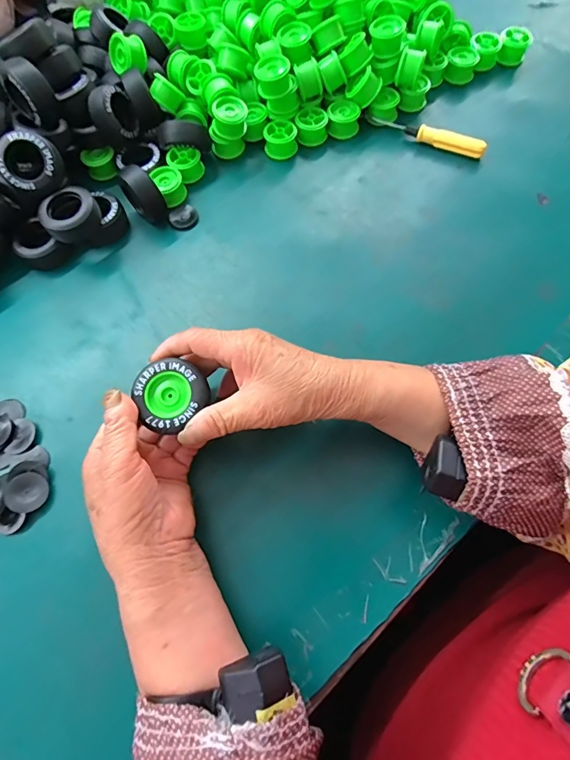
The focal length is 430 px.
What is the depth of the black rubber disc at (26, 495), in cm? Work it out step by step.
Edges: (2, 492), (49, 492)
Actual size ≈ 3.5 cm
Size in pixels = 49 - 2 = 47 px
Depth = focal length · actual size / size in pixels = 430 · 3.5 / 47 = 32.0 cm
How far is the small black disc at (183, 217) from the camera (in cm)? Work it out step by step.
Edges: (168, 217), (198, 217)
Actual size ≈ 3.0 cm
Size in pixels = 198 - 168 = 30 px
Depth = focal length · actual size / size in pixels = 430 · 3.0 / 30 = 43.0 cm
